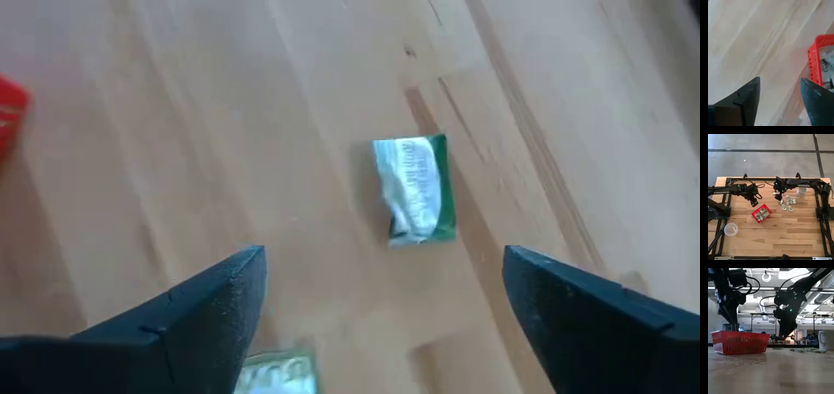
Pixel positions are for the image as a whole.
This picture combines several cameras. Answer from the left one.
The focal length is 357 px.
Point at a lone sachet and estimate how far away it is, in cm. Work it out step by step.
Position in the image: (413, 189)
Opposite edges: (408, 138), (421, 243)
Span in pixels = sqrt((421 - 408)**2 + (243 - 138)**2) = 106 px
Actual span ~ 4.9 cm
Distance from the camera = focal length * actual span / span in pixels = 357 * 4.9 / 106 = 16.5 cm
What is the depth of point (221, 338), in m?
0.08
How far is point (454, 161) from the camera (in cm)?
17.1
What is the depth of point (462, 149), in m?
0.17
